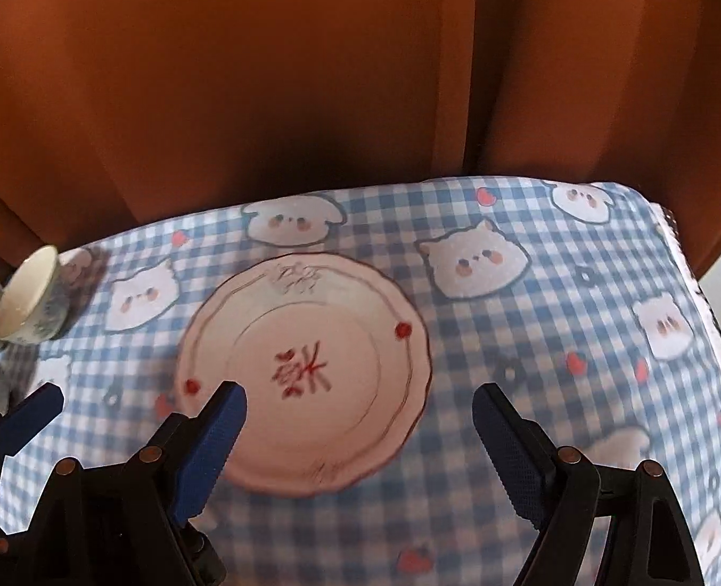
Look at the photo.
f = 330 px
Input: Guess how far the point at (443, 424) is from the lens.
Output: about 209 mm
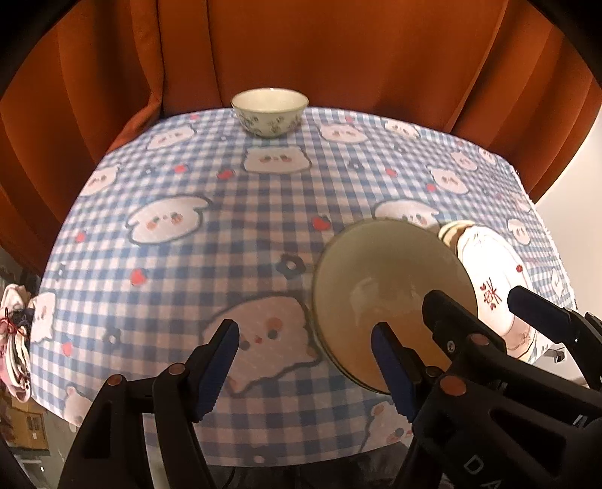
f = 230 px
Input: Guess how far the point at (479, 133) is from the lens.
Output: about 472 mm
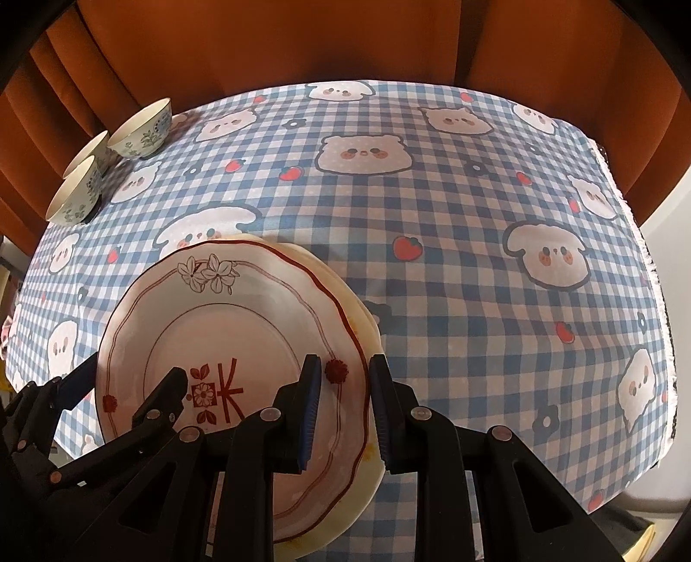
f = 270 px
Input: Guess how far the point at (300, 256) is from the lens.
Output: about 140 mm
